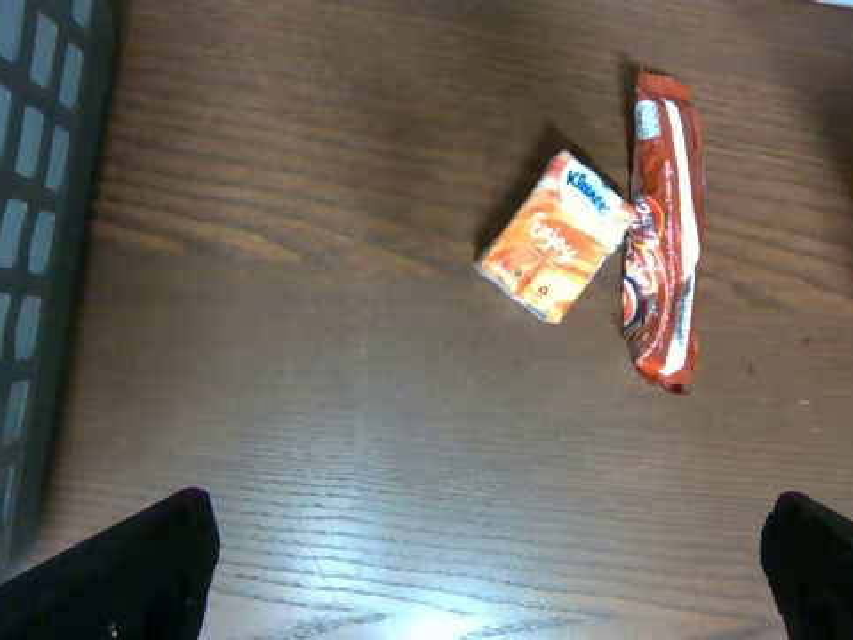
Operator: Which direction, right or left, do you sweep the brown snack bar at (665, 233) to get it closer to the gripper, as the camera sees it?
A) right
B) left
Robot: B) left
Operator: Swinging the camera to the right, is the barcode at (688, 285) lost from view earlier or later than the middle of the current shot?
A) earlier
B) later
Robot: B) later
Operator: To centre the barcode in the photo, should the camera be panned right or left?
A) right
B) left
Robot: A) right
